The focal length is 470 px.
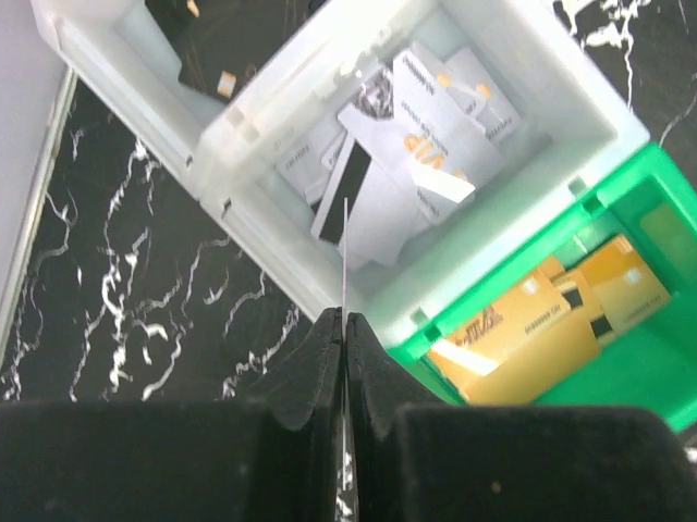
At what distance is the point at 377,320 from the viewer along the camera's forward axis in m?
0.240

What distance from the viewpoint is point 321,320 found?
132 millimetres

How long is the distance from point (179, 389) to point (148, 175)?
0.146 metres

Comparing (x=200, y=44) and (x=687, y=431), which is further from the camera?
(x=687, y=431)

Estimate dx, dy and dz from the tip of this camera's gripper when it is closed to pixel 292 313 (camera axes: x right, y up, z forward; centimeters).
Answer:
(-3.5, -1.5, 15.7)

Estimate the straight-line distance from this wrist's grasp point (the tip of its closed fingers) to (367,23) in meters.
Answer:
0.126

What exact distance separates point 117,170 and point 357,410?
277mm

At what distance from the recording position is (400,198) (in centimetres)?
27.5

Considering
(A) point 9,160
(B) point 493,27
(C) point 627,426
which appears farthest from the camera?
(A) point 9,160

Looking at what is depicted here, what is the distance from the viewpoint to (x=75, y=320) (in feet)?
1.051

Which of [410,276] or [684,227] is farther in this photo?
[410,276]

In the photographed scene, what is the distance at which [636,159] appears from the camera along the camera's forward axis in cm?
19.4

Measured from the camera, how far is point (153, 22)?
27.2 centimetres

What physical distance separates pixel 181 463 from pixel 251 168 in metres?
0.219

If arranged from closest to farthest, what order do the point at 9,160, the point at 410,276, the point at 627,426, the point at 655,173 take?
the point at 627,426 → the point at 655,173 → the point at 410,276 → the point at 9,160

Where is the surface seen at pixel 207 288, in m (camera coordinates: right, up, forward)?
(-0.092, -0.018, 0.307)

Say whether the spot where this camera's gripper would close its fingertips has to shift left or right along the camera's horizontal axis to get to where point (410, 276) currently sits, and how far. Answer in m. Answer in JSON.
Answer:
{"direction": "right", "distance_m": 0.036}

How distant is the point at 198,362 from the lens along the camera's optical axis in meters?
0.319

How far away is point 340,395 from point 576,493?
6.8 centimetres

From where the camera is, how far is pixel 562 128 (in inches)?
9.47

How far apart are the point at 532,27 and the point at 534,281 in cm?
14.3

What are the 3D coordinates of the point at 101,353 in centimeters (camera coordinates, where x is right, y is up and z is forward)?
(-17.1, -6.5, 32.4)

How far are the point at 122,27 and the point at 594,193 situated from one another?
0.885ft

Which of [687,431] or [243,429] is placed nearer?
[243,429]

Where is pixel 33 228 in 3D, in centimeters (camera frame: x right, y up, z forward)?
(-20.8, 2.1, 31.0)

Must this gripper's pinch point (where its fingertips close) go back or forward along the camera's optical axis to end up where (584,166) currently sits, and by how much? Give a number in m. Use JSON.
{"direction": "forward", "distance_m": 0.048}

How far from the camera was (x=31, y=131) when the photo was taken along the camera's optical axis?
29.2 cm
